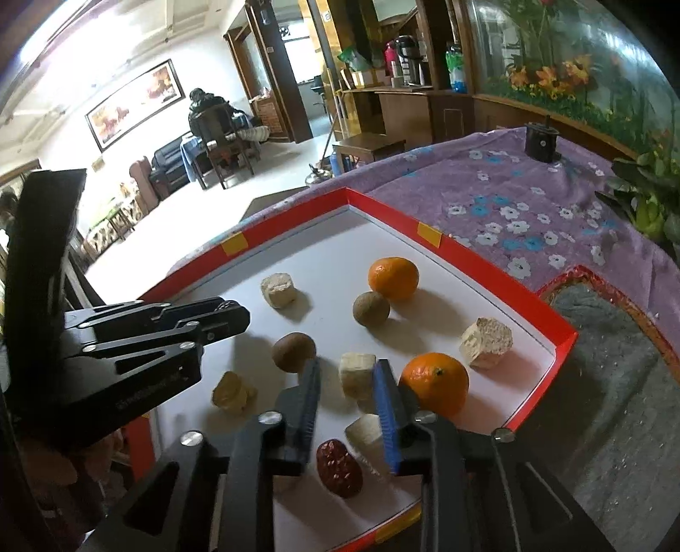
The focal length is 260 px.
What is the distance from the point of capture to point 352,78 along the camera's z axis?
1.359 m

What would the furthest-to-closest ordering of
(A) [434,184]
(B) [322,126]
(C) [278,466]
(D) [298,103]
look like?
(B) [322,126] > (D) [298,103] > (A) [434,184] > (C) [278,466]

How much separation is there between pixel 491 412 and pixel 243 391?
13.9cm

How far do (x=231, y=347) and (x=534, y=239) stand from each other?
0.932ft

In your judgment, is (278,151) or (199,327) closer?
(199,327)

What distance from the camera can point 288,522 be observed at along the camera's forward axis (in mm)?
95

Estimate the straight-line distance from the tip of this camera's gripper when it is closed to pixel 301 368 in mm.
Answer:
27

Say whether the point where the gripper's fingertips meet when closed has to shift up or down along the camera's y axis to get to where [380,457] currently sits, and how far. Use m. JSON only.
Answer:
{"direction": "down", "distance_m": 0.029}

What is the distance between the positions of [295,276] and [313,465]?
14.9cm

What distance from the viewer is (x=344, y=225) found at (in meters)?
0.258

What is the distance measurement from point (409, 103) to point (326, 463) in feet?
5.323

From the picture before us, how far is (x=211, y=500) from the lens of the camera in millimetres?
53

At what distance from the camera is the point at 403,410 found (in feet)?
0.264

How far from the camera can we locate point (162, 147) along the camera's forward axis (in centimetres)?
301.2

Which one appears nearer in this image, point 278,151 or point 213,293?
point 213,293

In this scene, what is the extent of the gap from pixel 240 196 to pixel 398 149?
169.8cm

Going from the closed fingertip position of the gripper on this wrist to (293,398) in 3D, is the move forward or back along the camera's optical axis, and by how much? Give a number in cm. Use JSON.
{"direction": "back", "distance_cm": 3.7}

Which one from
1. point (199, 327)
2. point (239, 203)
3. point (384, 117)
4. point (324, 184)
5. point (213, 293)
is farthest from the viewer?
point (239, 203)

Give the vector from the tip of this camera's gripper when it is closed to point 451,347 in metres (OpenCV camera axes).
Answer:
(0.064, -0.009, 0.017)

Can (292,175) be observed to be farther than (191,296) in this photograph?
Yes

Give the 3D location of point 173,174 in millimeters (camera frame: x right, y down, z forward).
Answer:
(-2670, -2011, 3127)

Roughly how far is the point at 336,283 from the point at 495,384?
0.439ft

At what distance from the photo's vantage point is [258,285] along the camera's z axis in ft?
0.716

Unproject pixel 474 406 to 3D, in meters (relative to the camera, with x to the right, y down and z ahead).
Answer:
(0.071, 0.057, 0.120)

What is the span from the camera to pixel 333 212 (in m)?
0.276

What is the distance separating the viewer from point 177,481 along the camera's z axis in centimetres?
4.7

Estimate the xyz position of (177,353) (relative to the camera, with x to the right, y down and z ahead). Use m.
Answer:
(-0.069, 0.022, 0.093)
